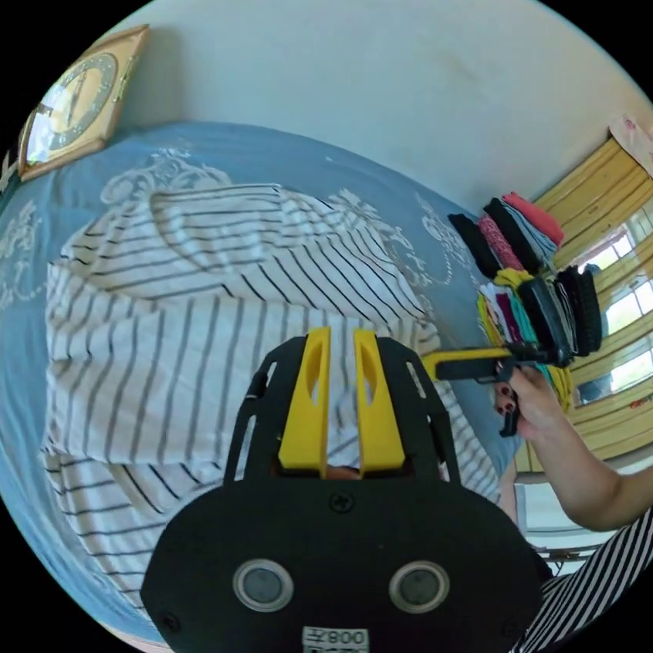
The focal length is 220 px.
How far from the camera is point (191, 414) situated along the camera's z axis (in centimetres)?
20.5

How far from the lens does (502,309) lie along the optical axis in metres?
0.59

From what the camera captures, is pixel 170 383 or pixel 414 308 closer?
pixel 170 383

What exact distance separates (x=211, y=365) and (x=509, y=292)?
845 mm

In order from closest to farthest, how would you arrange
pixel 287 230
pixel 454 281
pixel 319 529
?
pixel 319 529 → pixel 287 230 → pixel 454 281

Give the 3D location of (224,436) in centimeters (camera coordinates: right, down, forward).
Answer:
(-11.8, 12.2, 21.0)

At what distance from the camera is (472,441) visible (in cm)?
36.3

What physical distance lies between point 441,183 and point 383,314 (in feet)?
3.91

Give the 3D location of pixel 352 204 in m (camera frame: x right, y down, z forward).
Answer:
(0.068, -0.344, 0.555)

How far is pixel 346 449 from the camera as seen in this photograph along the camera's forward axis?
26.5cm

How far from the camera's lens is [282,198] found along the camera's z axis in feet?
1.38

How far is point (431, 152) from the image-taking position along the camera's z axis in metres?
0.81

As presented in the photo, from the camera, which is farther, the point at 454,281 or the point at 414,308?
the point at 454,281

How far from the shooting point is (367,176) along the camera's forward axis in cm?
71.0

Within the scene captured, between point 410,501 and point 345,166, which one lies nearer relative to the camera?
point 410,501

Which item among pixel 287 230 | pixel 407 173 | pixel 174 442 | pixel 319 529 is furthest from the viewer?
pixel 407 173

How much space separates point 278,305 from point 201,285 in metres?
0.12

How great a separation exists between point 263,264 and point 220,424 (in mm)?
240

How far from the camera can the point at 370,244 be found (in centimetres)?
48.9

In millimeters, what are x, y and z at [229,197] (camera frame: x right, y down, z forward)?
(-199, -261, 372)

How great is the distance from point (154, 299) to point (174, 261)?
71 millimetres

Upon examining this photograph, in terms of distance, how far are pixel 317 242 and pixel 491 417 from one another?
0.60m

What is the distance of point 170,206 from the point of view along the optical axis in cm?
31.2
